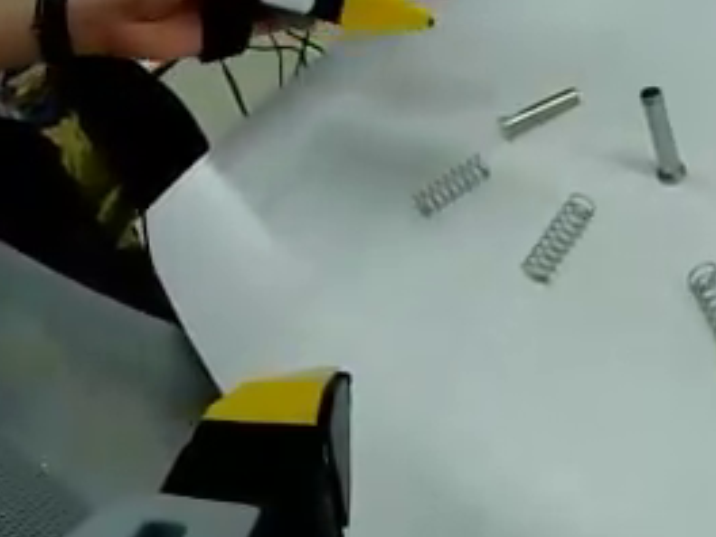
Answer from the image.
Between the spot at pixel x=462, y=169 and the spot at pixel x=419, y=109, what's the distance (centimeters)?
around 10.9 centimetres

Estimate the true distance between the spot at pixel x=410, y=359 and the spot at pixel x=654, y=473. [centimeters]
around 14.0 centimetres

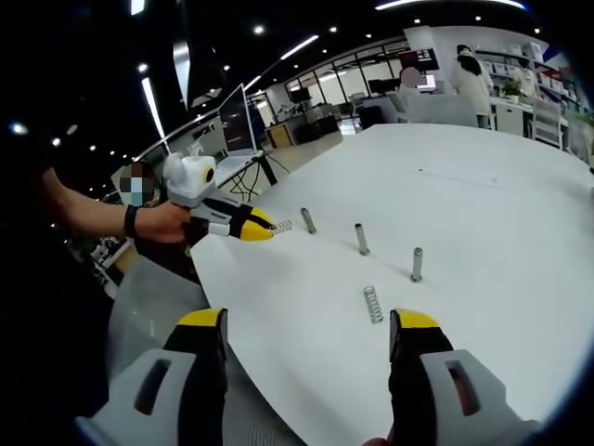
Between the spot at pixel x=303, y=229 and the spot at pixel x=341, y=195, what's the distance (centimeters)?
around 14.5 centimetres

Estimate the true distance between the spot at pixel x=367, y=295 and the spot at pixel x=264, y=70. [centimeters]
around 568.1 centimetres

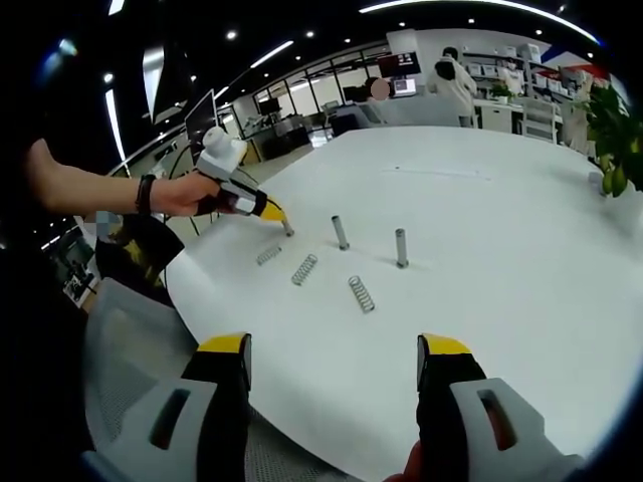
Between the spot at pixel x=451, y=161 and the spot at pixel x=486, y=311, what's the distance (centimeters)?
around 47.2 centimetres

Estimate the true distance between the spot at pixel x=297, y=93 and the spot at pixel x=268, y=256. [centimeters]
around 620.8 centimetres

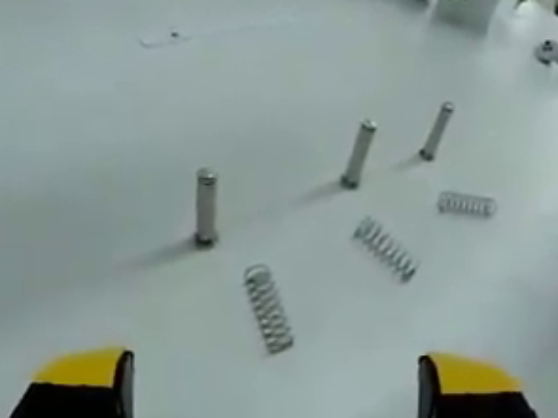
Between the spot at pixel x=538, y=205 and the spot at pixel x=318, y=386, what's the distance (centimeters)?
around 29.1 centimetres

Estimate the true distance between the spot at pixel x=547, y=207 and the spot at pixel x=63, y=161. [centimeters]
around 45.2 centimetres

